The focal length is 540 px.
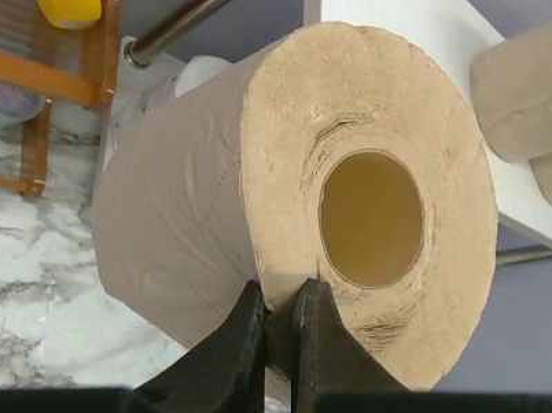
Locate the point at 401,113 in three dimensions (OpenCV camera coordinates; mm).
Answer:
(39, -29, 164)

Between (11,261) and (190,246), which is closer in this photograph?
(190,246)

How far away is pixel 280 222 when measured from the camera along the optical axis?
0.14m

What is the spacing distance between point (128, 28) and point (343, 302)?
0.50 m

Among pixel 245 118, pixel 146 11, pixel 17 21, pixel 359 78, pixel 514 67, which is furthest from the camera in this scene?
pixel 146 11

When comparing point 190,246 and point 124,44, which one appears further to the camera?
point 124,44

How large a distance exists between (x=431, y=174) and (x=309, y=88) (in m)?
0.05

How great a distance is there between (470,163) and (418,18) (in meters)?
0.28

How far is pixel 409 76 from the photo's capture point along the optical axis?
0.17 m

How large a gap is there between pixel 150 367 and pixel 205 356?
526 millimetres

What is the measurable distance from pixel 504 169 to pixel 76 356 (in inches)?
17.50

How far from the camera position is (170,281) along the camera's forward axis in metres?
0.16

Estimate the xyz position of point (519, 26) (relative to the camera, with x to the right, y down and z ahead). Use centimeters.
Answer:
(27.5, -20.3, 59.2)

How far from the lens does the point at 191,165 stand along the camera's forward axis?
14.6 cm

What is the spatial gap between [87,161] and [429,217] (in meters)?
0.49

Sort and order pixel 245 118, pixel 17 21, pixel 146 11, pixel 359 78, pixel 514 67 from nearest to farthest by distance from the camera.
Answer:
1. pixel 245 118
2. pixel 359 78
3. pixel 514 67
4. pixel 17 21
5. pixel 146 11

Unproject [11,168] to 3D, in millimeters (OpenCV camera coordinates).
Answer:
(-249, -36, 525)

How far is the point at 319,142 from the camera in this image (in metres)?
0.15

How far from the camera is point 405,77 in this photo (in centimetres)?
16.4

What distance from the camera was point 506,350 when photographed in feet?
2.62

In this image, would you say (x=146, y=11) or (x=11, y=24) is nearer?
(x=11, y=24)

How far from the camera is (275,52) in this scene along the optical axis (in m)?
0.14

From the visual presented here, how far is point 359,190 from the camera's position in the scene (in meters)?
0.16
